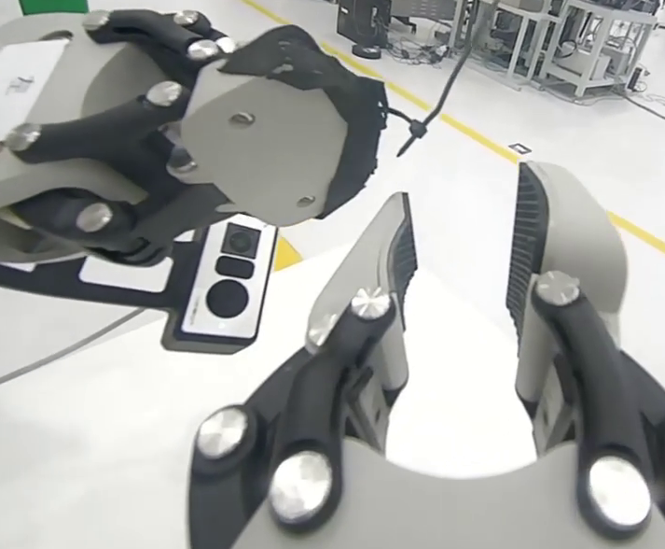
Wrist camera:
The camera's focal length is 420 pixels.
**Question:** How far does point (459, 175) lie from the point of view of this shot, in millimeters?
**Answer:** Roughly 2041 millimetres

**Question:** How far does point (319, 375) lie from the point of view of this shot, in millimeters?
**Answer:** Roughly 77 millimetres

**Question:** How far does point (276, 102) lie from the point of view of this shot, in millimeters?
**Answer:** Roughly 108 millimetres

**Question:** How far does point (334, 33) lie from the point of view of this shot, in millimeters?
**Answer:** Roughly 3670 millimetres

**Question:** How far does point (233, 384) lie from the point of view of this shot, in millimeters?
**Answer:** Roughly 422 millimetres

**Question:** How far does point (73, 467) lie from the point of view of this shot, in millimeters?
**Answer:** Roughly 378 millimetres

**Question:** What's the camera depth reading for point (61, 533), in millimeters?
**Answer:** Roughly 350 millimetres

